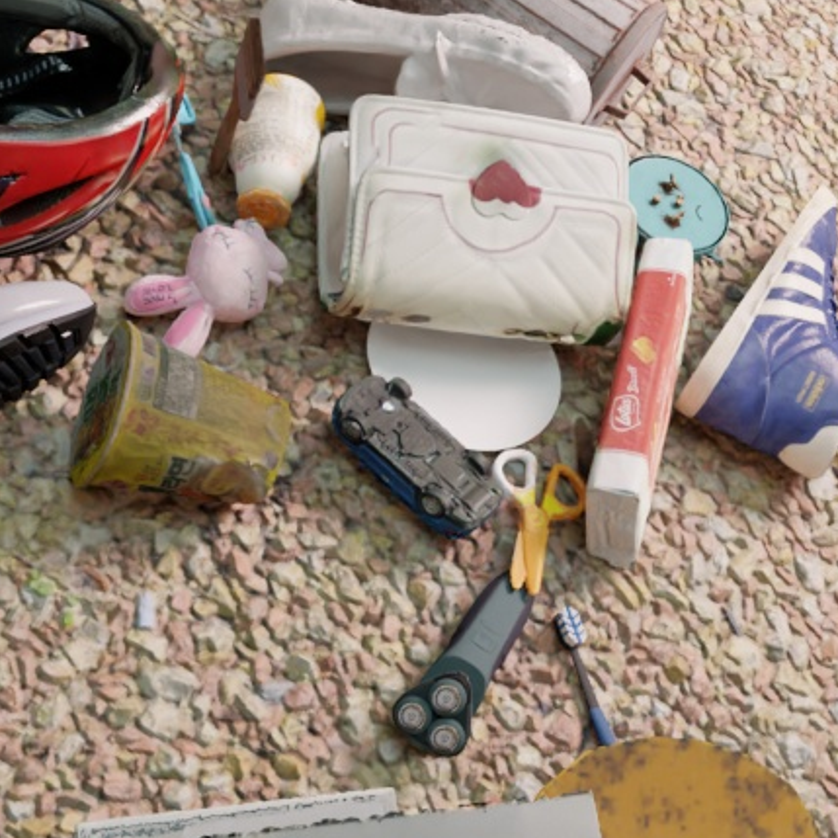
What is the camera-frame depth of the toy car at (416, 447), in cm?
111.1
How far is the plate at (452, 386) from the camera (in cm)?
118.3
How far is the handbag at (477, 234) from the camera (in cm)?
116.9
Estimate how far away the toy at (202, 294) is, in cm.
113.0
